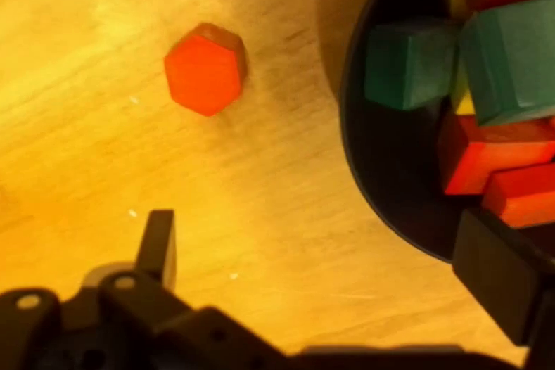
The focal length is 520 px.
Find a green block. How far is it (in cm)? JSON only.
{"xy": [531, 54], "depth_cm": 18.2}
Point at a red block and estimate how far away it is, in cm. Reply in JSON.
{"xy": [481, 150], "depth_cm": 22.4}
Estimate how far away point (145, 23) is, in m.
0.260
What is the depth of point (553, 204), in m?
0.228
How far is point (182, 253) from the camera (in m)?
0.325
